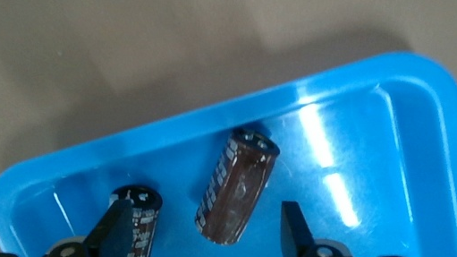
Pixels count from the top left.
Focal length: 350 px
[request] In a left-to-right mirrored copy of this picture, which half holds the part of the tray located at (368, 132): right or left?
[reply] left
[request] Which vertical edge of the frame is not the closest one to the tray located at (368, 132), left or right?
[reply] left
